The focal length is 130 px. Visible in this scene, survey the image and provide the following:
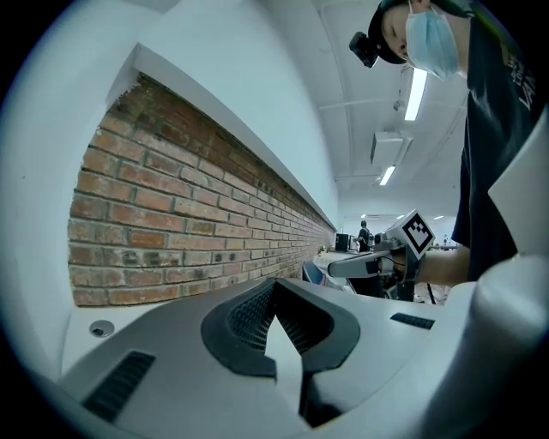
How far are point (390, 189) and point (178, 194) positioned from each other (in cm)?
579.3

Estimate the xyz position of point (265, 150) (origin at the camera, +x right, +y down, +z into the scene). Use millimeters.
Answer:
(-50, -332, 587)

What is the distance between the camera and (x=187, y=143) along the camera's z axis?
1.227 feet

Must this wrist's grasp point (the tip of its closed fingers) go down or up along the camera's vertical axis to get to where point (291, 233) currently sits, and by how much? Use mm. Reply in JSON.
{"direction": "down", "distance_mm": 88}

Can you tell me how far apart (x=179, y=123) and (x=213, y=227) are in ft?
1.363

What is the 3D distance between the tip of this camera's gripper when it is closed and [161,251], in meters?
0.423

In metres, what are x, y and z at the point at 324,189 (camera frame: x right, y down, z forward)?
(0.760, -0.456, 1.908)

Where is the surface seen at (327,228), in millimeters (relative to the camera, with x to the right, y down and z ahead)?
(1294, 256, 3110)

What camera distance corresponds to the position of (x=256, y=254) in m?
0.741

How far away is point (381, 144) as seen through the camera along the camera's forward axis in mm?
1830

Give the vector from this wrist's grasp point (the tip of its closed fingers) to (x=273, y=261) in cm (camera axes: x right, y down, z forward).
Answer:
(-2.6, 26.5, 80.2)

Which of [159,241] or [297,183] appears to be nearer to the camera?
[159,241]

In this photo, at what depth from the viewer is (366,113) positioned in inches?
63.52

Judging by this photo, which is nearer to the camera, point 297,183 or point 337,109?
point 297,183

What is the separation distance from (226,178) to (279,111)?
0.521 m

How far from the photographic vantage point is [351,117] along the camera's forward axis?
1.812m

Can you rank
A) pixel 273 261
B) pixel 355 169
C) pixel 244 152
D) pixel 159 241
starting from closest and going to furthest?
pixel 159 241 → pixel 244 152 → pixel 273 261 → pixel 355 169

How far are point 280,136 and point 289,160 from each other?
0.156m

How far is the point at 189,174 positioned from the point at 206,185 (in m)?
0.080

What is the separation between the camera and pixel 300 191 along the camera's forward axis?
112.9cm

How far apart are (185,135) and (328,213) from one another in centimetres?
230.7

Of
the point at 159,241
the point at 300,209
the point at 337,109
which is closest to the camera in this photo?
the point at 159,241

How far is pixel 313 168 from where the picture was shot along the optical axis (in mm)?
1285

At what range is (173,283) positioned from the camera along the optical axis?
34.4 centimetres

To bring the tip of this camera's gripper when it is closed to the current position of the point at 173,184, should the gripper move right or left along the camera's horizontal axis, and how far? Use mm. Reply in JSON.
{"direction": "left", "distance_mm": 341}

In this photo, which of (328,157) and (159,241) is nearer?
(159,241)

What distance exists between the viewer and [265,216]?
81.9 cm
